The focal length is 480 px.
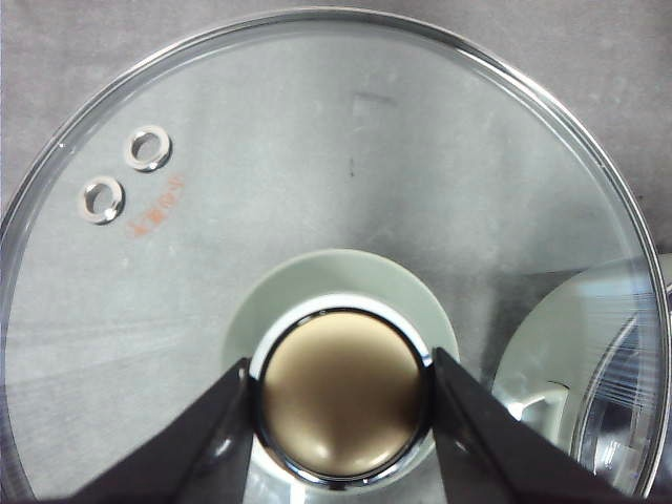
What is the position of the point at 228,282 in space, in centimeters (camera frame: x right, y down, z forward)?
(-10.2, 2.7, 40.3)

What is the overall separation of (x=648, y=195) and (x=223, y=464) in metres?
0.414

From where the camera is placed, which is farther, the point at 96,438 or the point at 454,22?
the point at 454,22

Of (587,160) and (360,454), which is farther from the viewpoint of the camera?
(587,160)

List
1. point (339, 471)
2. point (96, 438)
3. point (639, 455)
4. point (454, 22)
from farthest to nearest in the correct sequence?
point (454, 22) > point (96, 438) > point (639, 455) > point (339, 471)

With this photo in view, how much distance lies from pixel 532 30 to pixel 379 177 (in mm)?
178

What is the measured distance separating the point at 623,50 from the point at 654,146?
0.281ft

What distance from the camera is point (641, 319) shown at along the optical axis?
0.582ft

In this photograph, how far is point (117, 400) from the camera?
378 millimetres

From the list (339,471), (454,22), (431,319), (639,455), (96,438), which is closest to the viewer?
(339,471)

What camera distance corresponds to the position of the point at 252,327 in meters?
0.131

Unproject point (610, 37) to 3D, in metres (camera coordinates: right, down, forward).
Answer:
(0.221, -0.181, 0.405)

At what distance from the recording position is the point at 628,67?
403mm

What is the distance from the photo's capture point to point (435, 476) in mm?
346

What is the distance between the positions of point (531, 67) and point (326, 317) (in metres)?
0.373

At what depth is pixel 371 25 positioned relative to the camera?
16.8cm

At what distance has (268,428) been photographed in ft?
0.361

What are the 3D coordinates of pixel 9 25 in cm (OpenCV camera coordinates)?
(-28.1, -18.7, 39.1)

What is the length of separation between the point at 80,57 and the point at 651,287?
1.409ft

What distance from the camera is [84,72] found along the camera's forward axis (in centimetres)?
38.9

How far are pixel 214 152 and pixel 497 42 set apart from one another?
0.836ft

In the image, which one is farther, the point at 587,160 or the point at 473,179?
the point at 473,179

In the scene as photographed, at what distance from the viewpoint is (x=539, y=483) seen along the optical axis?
0.073 m
